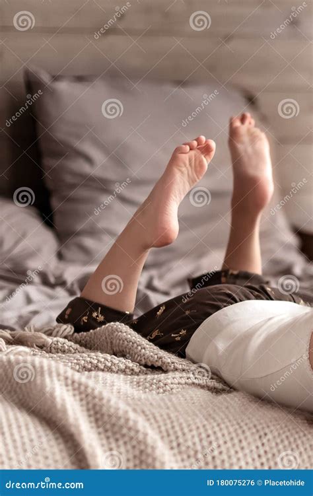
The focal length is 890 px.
Give your best guess for how wide the gray pillow at 127,166 is. Say it as you would aloud.

Sixty-eight centimetres.

